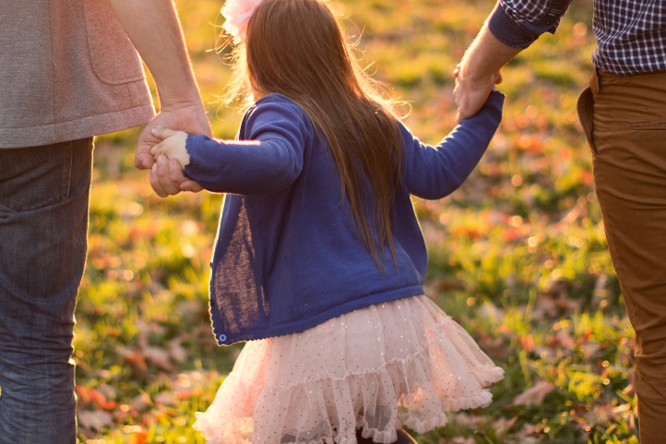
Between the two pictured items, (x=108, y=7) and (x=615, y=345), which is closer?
(x=108, y=7)

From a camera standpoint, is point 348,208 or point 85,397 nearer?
point 348,208

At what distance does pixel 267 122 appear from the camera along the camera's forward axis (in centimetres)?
235

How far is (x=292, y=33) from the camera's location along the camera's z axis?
2.47 meters

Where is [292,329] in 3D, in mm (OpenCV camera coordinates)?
(-101, 265, 2431)

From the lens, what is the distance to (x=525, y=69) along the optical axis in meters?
7.70

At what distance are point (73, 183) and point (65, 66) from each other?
278 millimetres

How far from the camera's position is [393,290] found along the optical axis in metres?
2.47

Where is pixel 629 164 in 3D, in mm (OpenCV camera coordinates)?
(701, -136, 2340)

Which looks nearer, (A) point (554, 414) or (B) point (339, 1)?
(A) point (554, 414)

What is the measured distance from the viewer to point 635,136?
2.32 metres

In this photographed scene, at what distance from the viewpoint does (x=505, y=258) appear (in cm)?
489

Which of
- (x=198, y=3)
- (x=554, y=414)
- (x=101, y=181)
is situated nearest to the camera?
(x=554, y=414)

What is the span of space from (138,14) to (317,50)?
20.7 inches

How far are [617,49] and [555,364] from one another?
194cm

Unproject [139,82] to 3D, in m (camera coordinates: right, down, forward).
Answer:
(-0.48, -0.35, 2.42)

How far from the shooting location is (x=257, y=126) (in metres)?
2.35

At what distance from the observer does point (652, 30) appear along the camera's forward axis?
88.9 inches

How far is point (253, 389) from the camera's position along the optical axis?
8.63 feet

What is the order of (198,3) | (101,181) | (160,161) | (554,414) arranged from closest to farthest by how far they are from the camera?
(160,161) < (554,414) < (101,181) < (198,3)

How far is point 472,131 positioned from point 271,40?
0.58m

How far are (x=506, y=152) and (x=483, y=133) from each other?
3781 mm

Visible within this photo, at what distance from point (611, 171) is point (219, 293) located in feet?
3.37
